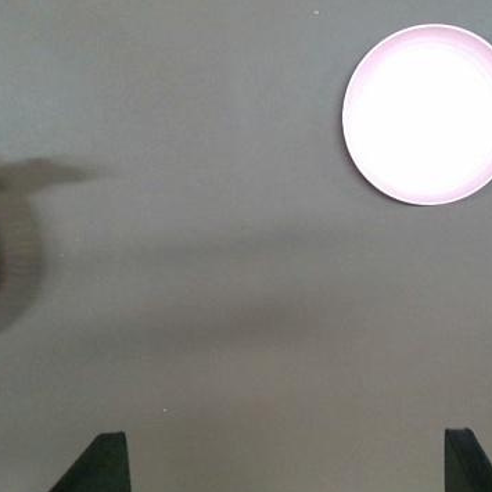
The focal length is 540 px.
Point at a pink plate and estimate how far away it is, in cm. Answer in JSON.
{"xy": [431, 103], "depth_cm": 60.3}
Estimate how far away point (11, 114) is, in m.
0.633
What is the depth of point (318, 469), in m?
0.702
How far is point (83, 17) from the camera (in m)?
0.609
